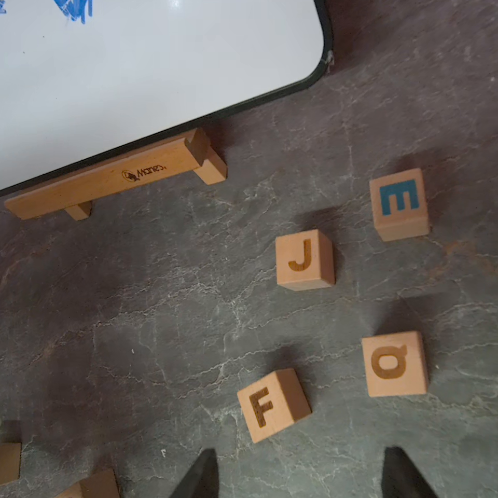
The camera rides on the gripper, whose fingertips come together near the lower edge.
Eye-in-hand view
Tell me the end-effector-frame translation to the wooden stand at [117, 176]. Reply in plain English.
132 millimetres to the left, 34 millimetres up and 191 millimetres forward from the fingertips.
